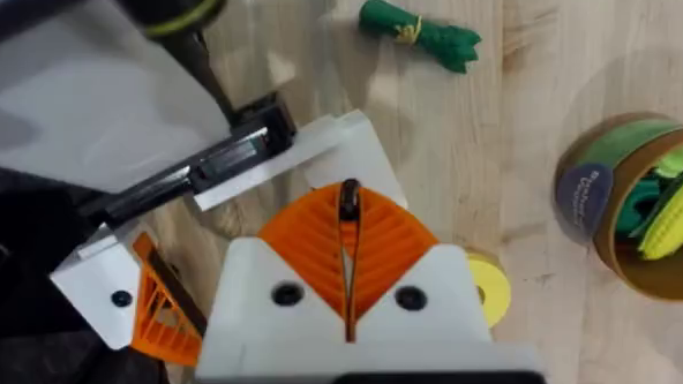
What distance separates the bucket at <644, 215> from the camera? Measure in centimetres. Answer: 35.8cm
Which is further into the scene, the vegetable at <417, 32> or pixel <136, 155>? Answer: the vegetable at <417, 32>
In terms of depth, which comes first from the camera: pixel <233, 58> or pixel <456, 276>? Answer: pixel <456, 276>
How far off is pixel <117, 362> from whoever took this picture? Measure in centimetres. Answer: 31.1cm
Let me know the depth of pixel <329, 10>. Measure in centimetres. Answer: 34.1cm
